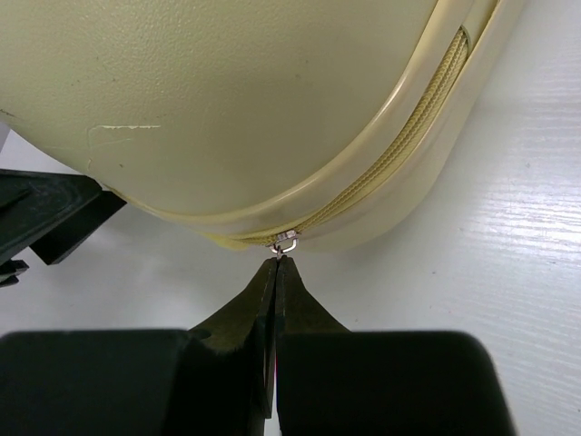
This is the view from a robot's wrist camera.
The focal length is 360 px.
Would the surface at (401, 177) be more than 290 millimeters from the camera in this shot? no
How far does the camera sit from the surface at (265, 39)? 87 millimeters or so.
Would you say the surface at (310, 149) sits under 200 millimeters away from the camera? yes
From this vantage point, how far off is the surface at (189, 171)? 114 millimeters, roughly.
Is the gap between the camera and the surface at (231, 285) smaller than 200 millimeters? no
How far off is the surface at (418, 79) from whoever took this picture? Somewhere near 104 millimeters.
